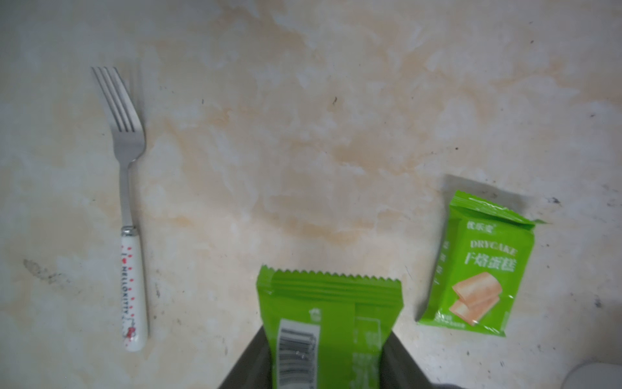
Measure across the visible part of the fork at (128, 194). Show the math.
Actual span ≈ 17.8 cm
Edge pixels: (114, 67), (146, 342)
Apparent span = √((146 − 114)² + (342 − 67)²) = 277 px
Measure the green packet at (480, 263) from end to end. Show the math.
Actual span ≈ 7.6 cm
Edge pixels: (464, 329), (496, 204)
Apparent span = √((496 − 464)² + (329 − 204)²) = 129 px
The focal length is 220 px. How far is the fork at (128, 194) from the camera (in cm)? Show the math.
Distance from the camera = focal length × actual span ÷ apparent span = 220 × 17.8 ÷ 277 = 14.1 cm
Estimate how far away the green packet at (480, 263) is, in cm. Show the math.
Distance from the camera = focal length × actual span ÷ apparent span = 220 × 7.6 ÷ 129 = 13.0 cm
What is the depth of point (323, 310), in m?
0.07
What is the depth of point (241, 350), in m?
0.16
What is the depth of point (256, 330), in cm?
15.8
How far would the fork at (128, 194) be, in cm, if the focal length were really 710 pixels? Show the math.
Distance from the camera = focal length × actual span ÷ apparent span = 710 × 17.8 ÷ 277 = 45.6 cm
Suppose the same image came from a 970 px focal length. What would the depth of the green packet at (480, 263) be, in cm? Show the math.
Distance from the camera = focal length × actual span ÷ apparent span = 970 × 7.6 ÷ 129 = 57.1 cm
